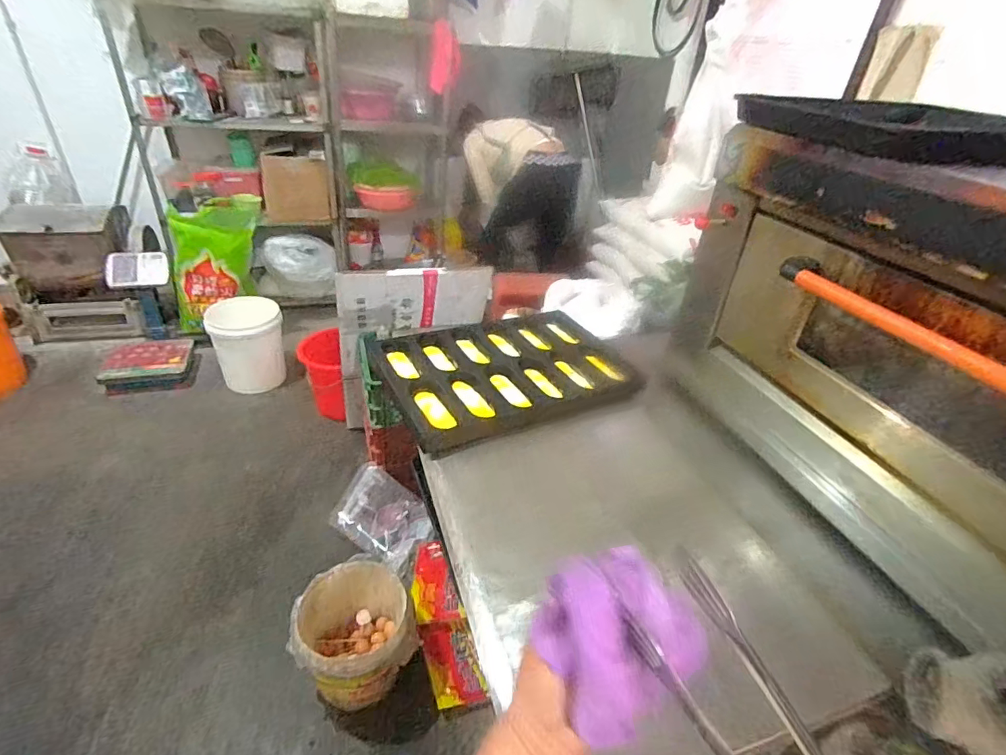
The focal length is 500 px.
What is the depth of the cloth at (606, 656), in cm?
34.3
